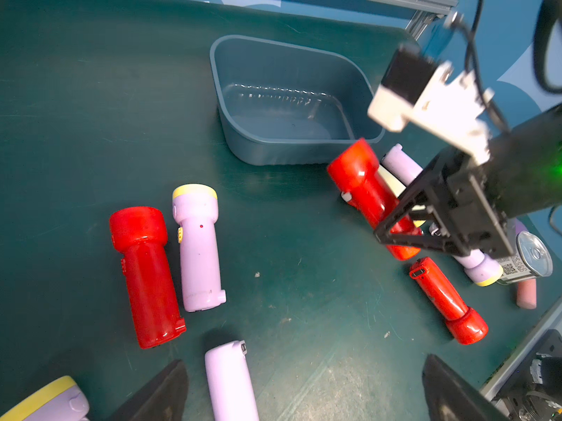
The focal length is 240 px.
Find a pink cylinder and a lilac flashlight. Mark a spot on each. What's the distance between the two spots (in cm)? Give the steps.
Pink cylinder: at (525, 295), depth ≈ 39.5 cm
Lilac flashlight: at (229, 379), depth ≈ 20.4 cm
Gap in the image plane ≈ 43.7 cm
Depth gap = 39.5 − 20.4 = 19.1 cm
Straight-line distance = √(gap in the image plane² + depth gap²) = √(43.7² + 19.1²) = 47.7 cm
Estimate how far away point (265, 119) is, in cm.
35.3
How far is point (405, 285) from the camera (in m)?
0.344
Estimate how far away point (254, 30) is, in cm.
41.2
